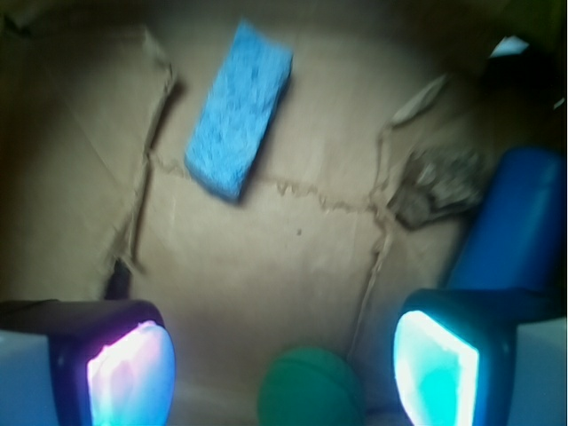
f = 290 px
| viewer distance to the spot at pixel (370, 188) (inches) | 5.0 |
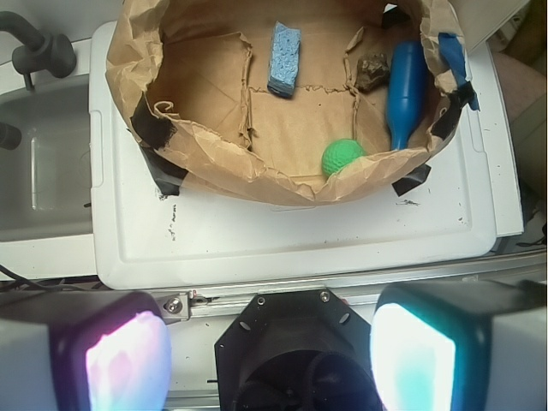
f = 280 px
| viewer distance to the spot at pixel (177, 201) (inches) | 11.1 |
